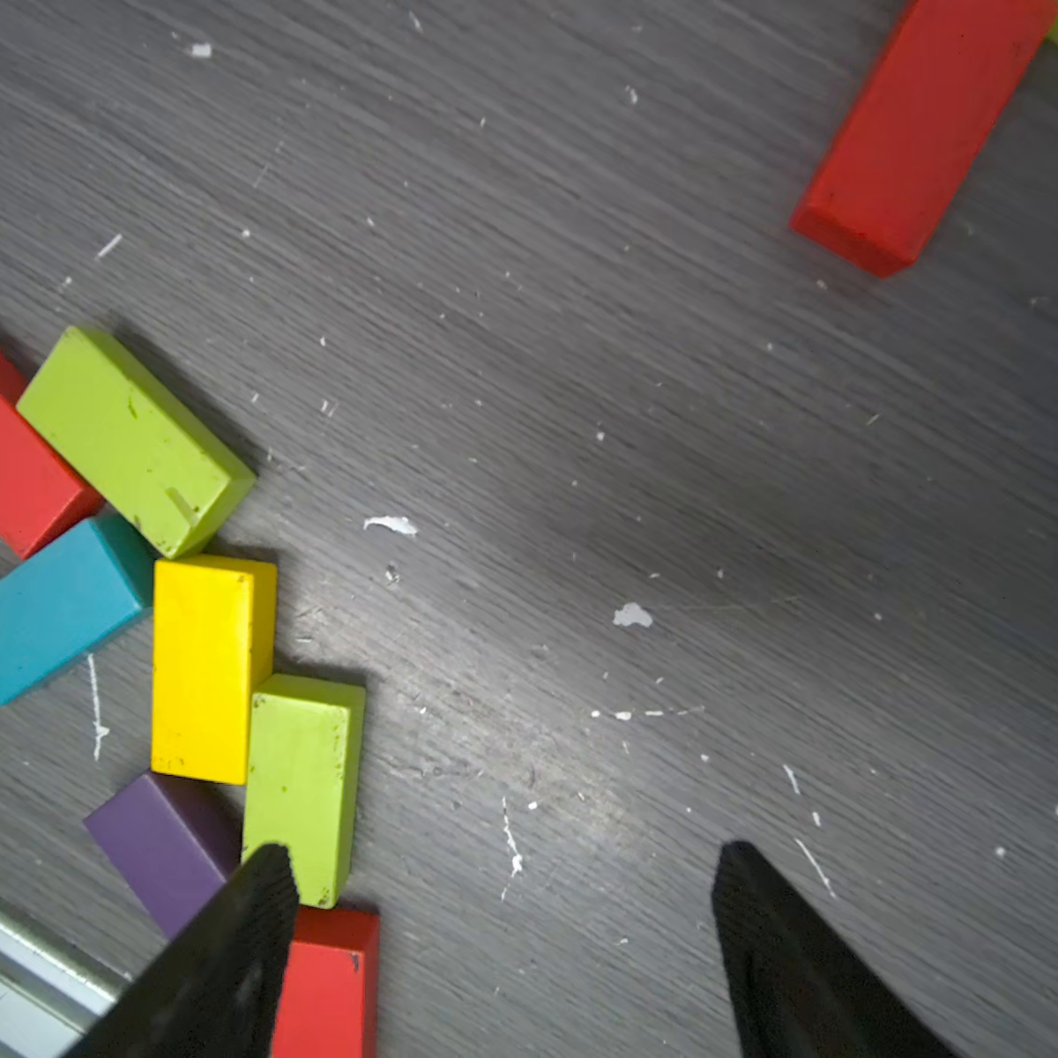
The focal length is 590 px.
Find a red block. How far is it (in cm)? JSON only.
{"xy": [953, 63], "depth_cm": 13.3}
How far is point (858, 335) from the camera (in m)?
0.15
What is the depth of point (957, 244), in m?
0.15
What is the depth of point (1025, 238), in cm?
14.8
